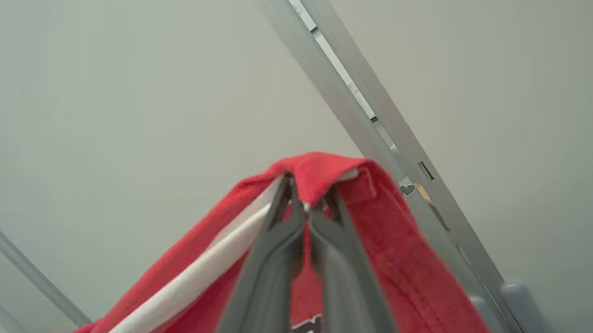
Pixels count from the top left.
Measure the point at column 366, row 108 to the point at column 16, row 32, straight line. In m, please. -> 0.669
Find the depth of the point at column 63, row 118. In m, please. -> 0.664
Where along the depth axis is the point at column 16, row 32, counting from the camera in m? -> 0.610
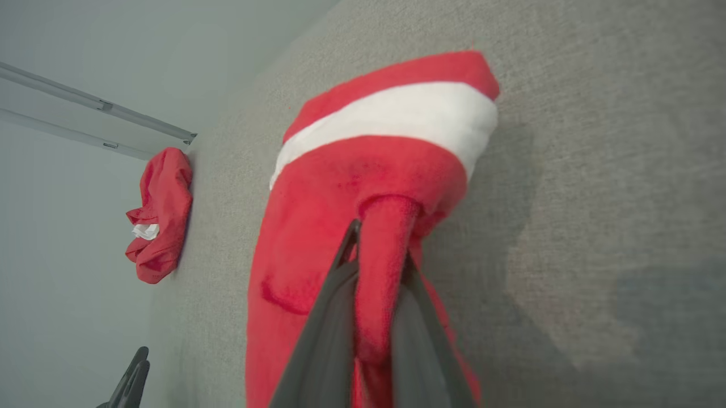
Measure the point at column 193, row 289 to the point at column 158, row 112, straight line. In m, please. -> 0.868
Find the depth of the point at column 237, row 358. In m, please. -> 0.224
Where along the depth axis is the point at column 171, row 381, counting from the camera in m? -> 0.305
